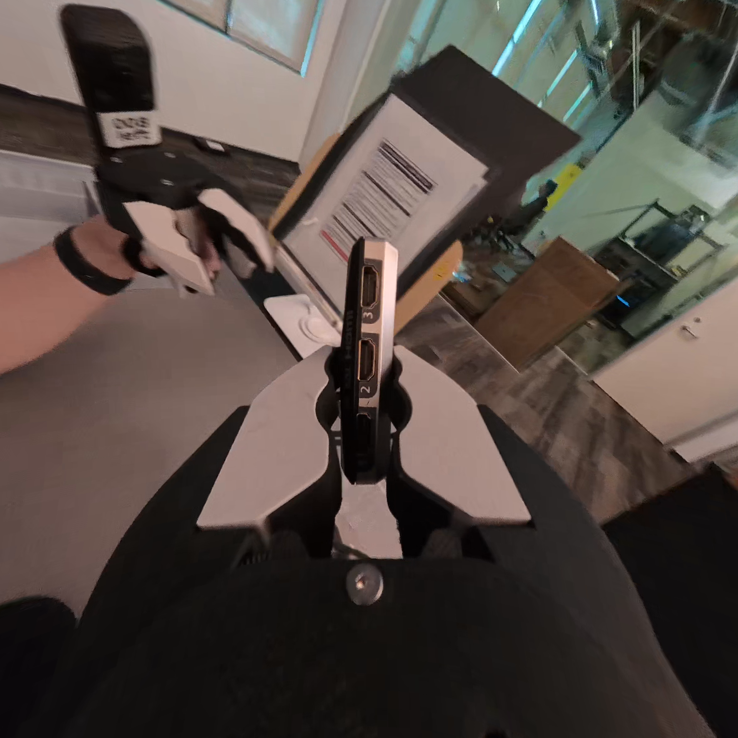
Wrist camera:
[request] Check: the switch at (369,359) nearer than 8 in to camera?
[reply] yep
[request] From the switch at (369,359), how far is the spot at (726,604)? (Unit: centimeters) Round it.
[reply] 90
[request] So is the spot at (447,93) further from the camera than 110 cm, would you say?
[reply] nope
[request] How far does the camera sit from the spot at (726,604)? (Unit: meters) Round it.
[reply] 0.56
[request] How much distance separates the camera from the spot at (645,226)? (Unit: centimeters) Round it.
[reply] 488
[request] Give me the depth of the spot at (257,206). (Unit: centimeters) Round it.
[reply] 245
